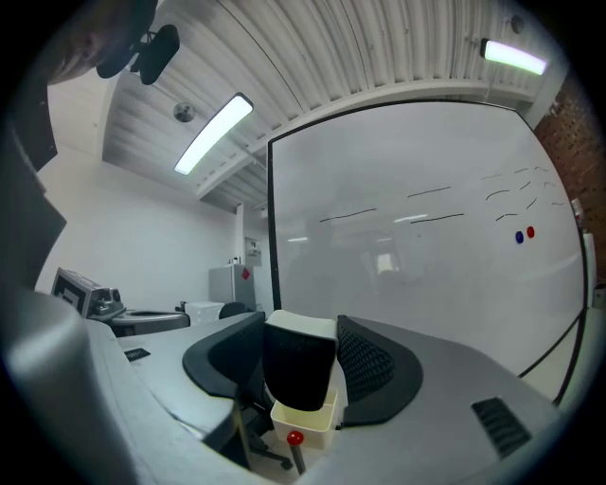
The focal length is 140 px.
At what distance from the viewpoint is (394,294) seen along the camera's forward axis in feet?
0.785

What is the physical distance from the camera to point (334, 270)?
0.292 meters

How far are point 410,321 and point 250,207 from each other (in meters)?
3.433

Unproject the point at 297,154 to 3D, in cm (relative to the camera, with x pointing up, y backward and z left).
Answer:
(26.4, -39.6, 1.8)

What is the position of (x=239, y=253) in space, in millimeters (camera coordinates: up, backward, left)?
(-239, -2764, 1319)

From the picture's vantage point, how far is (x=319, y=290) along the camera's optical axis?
294 millimetres

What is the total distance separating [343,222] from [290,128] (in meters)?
1.694

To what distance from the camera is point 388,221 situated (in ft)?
0.886

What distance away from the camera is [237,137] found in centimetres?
153.4

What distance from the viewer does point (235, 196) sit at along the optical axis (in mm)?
2771

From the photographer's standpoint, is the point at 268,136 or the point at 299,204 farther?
the point at 268,136

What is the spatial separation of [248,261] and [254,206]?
131.2 cm

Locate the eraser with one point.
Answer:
(297,370)

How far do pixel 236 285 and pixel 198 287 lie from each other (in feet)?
2.344

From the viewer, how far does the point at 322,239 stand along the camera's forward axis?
315 mm

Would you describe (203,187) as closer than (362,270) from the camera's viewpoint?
No

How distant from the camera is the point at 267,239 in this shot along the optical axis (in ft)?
11.523

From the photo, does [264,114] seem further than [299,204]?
Yes
